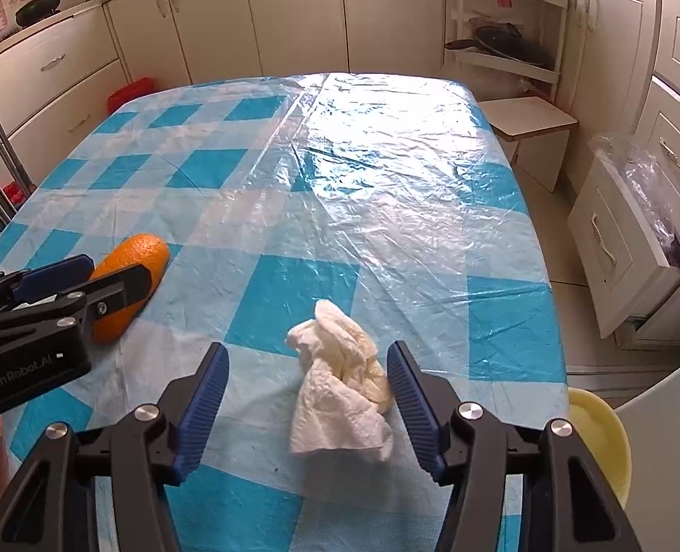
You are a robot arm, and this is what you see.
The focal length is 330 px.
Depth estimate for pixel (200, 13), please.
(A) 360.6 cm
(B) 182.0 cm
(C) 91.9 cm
C
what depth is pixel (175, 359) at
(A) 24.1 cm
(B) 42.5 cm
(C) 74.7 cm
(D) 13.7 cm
D
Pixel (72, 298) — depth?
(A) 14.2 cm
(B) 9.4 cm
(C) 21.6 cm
B
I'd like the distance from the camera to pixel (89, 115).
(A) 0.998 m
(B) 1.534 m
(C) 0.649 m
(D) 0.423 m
A
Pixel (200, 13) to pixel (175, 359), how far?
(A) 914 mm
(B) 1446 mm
B
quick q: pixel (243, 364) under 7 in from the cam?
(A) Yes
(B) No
A
